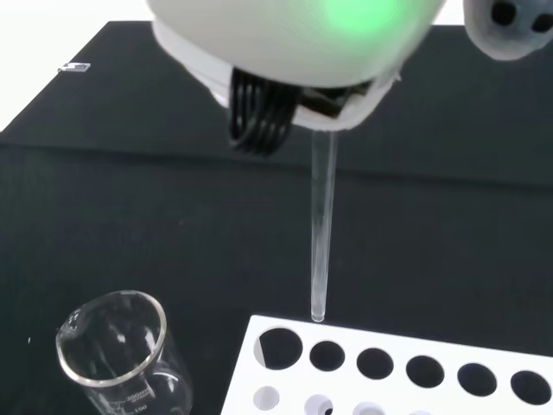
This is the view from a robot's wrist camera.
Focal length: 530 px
I need the actual distance from point column 340, row 252 to point column 291, row 285, not the on-screen one.
About 5.8 centimeters.
For this image, determine the depth of point column 468, row 85.
About 67.3 centimeters.
What is the direct line distance between point column 5, row 129 and point column 350, row 343?
About 56.9 centimeters.
What depth does the camera see point column 350, row 343 at?
About 32.9 centimeters.
How far is point column 291, row 285 from where the picture was taken?
About 47.1 centimeters.
